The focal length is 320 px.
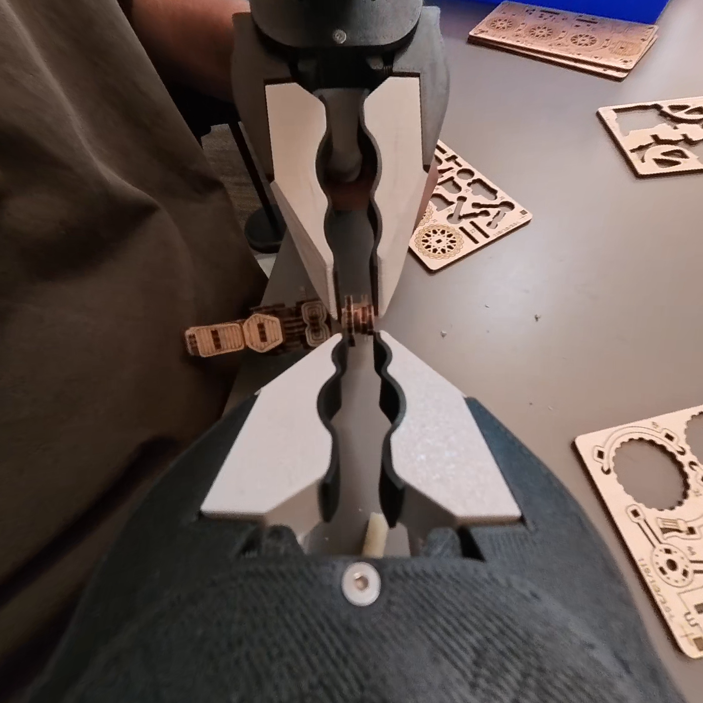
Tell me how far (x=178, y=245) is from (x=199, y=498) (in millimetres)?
191

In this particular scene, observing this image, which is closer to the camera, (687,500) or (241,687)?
(241,687)

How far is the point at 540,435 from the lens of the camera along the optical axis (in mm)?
166

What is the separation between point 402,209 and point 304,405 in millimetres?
97

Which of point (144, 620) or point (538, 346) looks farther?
point (538, 346)

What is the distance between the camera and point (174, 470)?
0.239ft

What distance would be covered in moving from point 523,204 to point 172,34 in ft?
0.938

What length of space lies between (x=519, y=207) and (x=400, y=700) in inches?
10.86

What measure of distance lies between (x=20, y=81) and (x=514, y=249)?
0.881 feet

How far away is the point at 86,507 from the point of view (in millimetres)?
150

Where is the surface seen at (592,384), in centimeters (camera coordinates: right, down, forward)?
(13.6, 1.9, 17.6)

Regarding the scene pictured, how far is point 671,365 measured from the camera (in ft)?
0.575

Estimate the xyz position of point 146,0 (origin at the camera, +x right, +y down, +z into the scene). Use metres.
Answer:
(-0.143, -0.244, 0.238)

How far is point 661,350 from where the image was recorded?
0.180m

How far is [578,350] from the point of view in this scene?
18.5 cm

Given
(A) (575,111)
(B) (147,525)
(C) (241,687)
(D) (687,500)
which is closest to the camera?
(C) (241,687)

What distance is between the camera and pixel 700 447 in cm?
15.5

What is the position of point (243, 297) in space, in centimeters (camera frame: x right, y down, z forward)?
(-7.6, -3.9, 23.4)

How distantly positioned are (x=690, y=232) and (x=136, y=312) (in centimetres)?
35.9

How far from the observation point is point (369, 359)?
19.7cm

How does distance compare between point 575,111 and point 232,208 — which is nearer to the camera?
point 232,208

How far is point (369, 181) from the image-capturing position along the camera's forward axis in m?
0.201

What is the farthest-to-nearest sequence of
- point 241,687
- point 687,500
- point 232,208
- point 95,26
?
point 232,208, point 95,26, point 687,500, point 241,687
